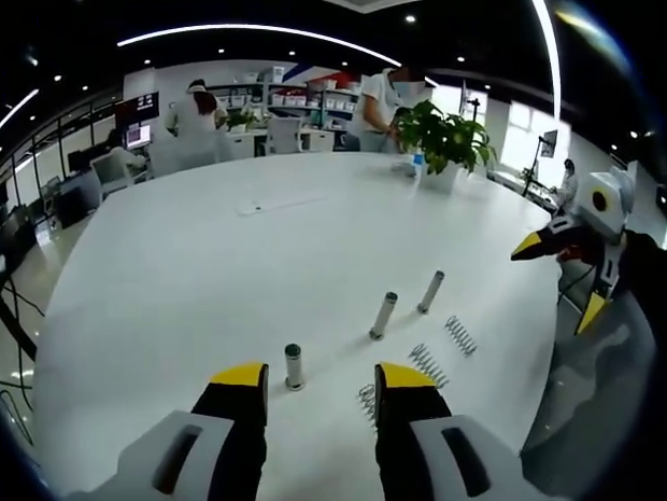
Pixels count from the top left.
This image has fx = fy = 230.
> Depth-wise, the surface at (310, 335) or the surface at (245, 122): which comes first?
surface at (310, 335)
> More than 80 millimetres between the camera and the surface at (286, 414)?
Yes.
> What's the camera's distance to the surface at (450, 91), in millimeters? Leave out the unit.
3965
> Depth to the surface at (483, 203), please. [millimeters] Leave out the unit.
773
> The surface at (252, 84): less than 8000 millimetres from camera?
Yes.
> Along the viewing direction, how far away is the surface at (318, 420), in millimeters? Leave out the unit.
145
